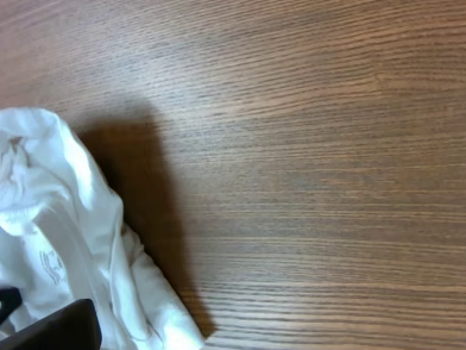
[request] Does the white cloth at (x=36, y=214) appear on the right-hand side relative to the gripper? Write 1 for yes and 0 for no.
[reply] 0
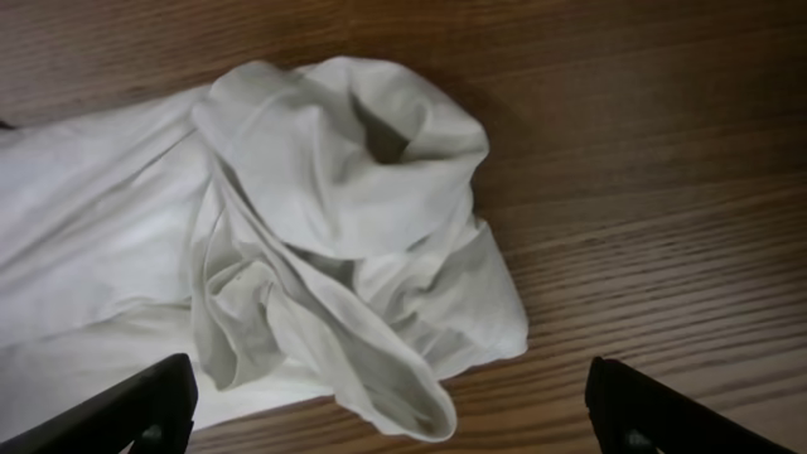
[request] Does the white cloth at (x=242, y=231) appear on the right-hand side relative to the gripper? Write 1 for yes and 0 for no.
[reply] 0
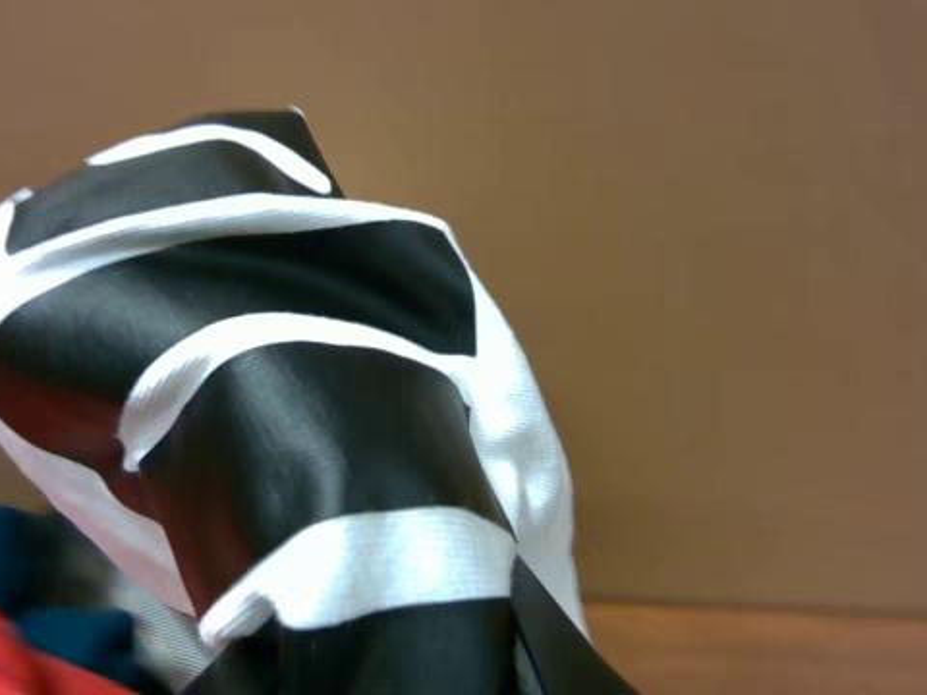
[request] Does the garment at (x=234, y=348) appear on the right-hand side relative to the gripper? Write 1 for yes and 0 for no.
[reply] 0
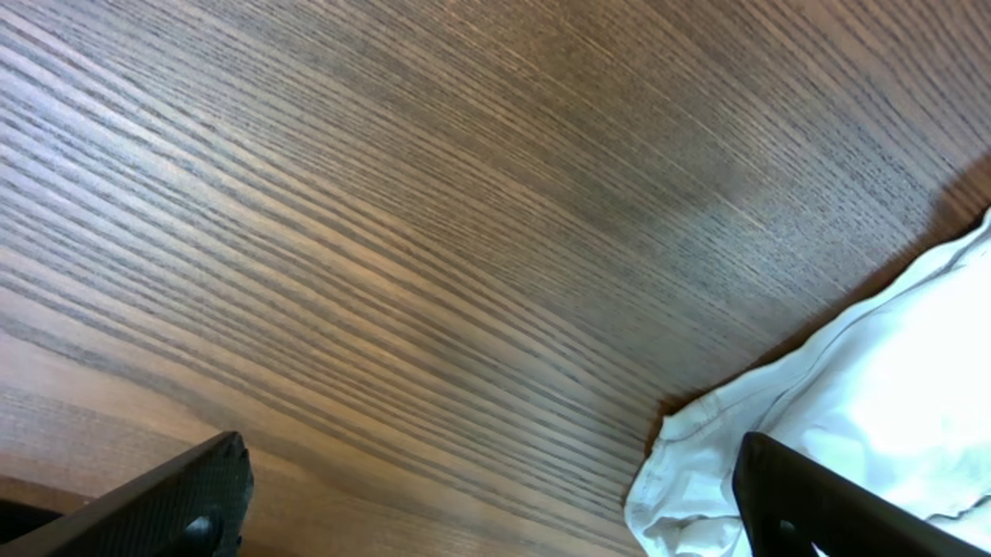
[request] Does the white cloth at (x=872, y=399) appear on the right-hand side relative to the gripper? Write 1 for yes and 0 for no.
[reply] 1
